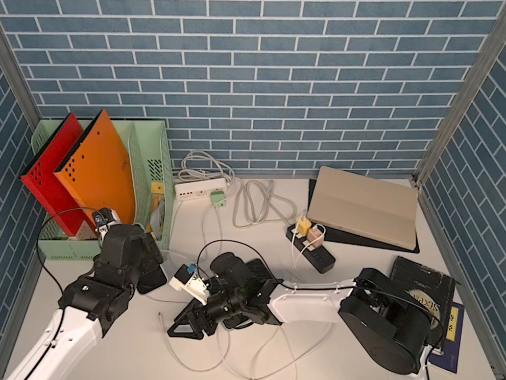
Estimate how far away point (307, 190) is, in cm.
119.7
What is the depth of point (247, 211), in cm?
115.3
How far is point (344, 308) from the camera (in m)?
0.531
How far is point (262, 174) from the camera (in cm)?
126.6
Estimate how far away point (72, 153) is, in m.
0.846
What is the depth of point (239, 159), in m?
1.220
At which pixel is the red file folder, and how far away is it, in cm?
(40, 179), 84.3 cm
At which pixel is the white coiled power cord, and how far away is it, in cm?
(253, 200), 117.9 cm
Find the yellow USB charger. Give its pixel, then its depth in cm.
(303, 225), 102.4 cm
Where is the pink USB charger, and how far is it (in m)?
(315, 236), 1.000 m
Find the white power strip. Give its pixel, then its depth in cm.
(196, 190), 114.9 cm
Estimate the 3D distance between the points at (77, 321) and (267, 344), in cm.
50.3
